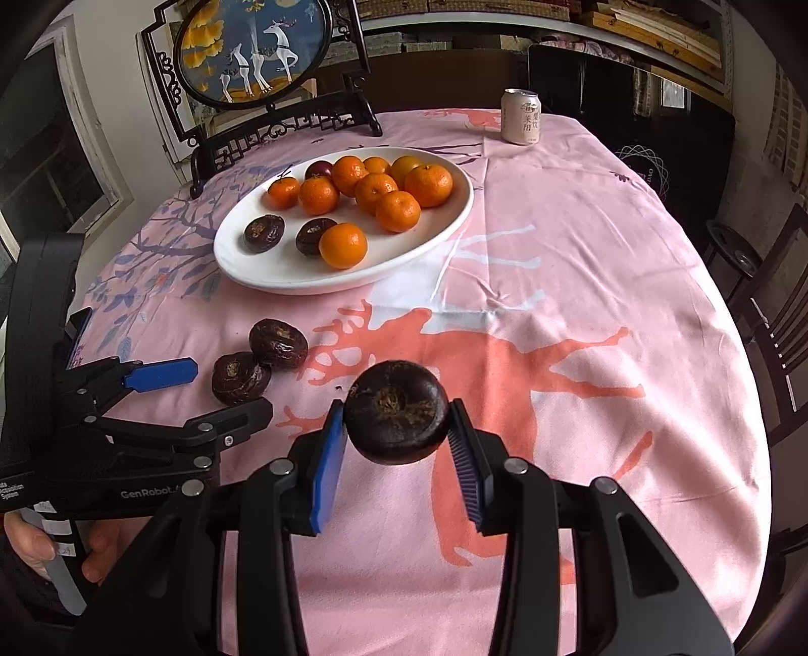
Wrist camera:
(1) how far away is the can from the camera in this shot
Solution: Maybe 36.8 cm.
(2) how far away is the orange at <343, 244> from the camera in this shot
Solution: Maybe 22.2 cm.
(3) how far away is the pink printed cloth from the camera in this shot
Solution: Maybe 18.4 cm.
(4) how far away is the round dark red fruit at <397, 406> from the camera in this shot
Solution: Maybe 11.0 cm.
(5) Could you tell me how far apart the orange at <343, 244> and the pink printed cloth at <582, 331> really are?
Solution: Close to 18.0 cm.
